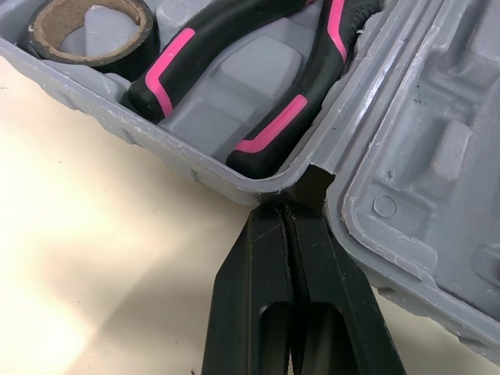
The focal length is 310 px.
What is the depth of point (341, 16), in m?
0.11
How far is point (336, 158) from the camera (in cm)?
8.8
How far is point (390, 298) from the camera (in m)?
0.08
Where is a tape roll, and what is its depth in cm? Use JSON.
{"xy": [93, 55], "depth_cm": 10.8}
